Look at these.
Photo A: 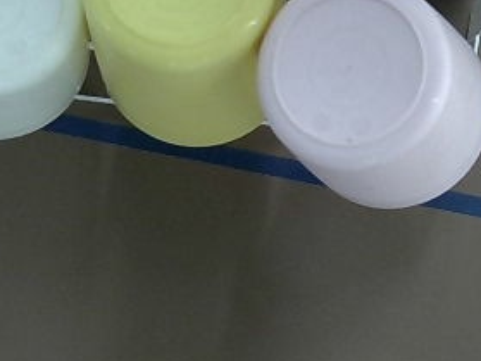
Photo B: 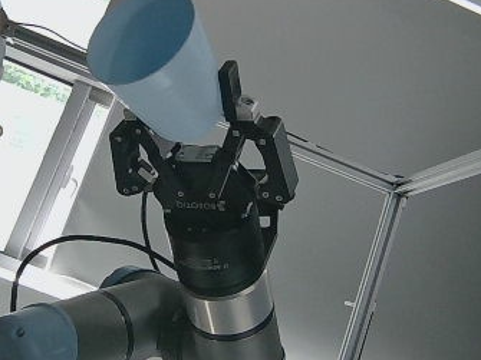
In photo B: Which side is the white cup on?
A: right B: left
B
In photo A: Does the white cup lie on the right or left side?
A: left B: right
B
